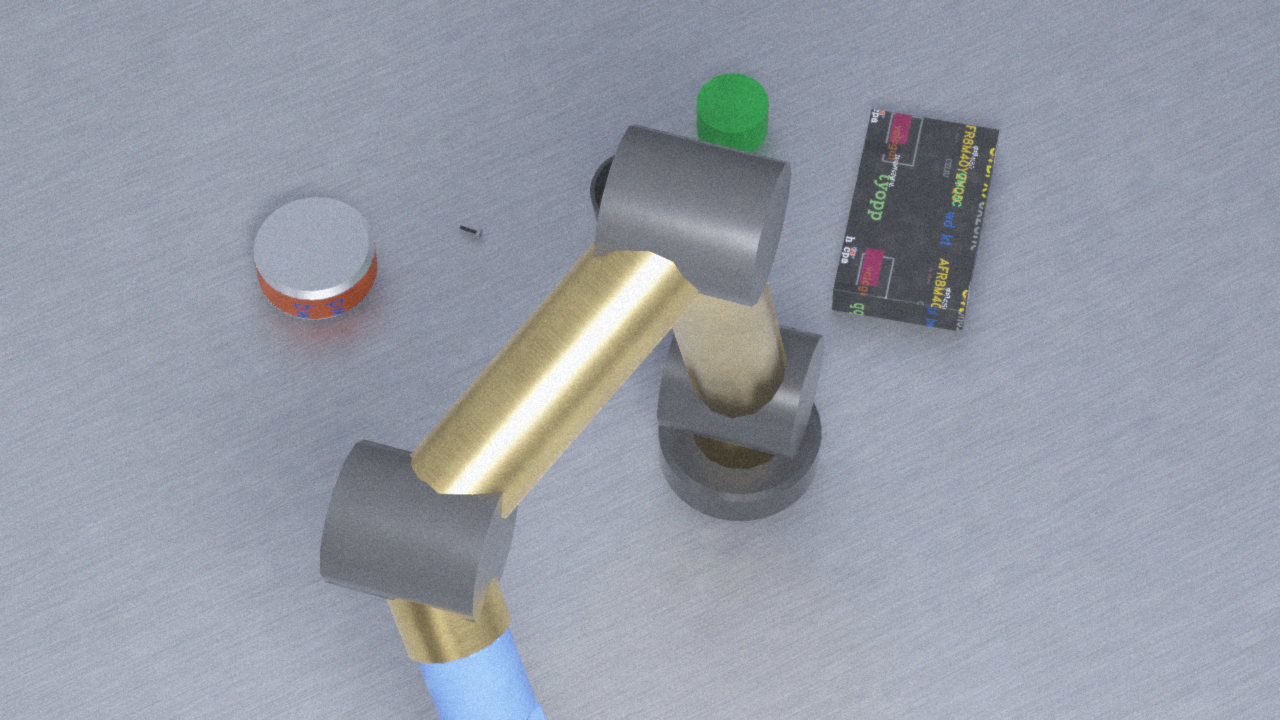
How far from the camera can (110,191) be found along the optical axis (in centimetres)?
273.1

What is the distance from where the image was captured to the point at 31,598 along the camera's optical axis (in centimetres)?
256.3

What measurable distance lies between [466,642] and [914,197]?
2.133 feet

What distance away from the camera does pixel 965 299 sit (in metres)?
2.64

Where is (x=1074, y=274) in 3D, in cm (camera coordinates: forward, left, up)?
(268.7, -30.7, 6.0)

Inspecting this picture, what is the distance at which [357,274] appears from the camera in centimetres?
265.3

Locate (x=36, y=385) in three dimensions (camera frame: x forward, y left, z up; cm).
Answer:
(264.9, 42.0, -1.8)

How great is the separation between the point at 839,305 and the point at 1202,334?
25.4 centimetres

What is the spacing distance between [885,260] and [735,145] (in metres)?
0.15

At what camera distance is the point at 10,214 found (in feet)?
8.93

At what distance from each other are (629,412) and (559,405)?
0.49 metres

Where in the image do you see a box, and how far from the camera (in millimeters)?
(915, 220), 2678 millimeters

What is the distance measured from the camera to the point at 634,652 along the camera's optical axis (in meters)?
2.54

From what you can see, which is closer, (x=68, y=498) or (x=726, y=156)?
(x=726, y=156)

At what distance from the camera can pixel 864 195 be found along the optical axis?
268.9 centimetres

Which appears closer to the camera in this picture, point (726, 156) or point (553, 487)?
point (726, 156)

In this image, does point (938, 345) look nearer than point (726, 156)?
No

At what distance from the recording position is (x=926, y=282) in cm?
265.2
